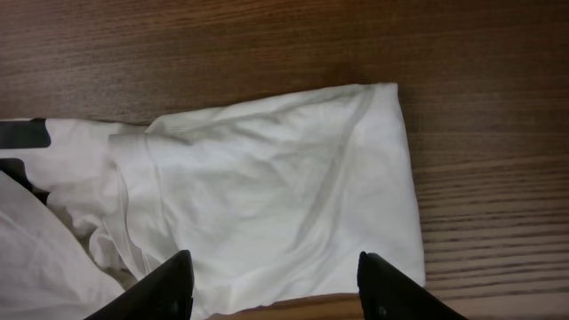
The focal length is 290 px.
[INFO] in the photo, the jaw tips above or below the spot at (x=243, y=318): Above
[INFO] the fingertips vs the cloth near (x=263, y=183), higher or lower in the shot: Lower
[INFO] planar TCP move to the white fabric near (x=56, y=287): Left 17.0 centimetres and down 10.6 centimetres
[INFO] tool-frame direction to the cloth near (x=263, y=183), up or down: Down
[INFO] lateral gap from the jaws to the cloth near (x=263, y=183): Left 1.4 centimetres
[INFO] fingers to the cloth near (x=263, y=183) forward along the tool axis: 10.7 centimetres
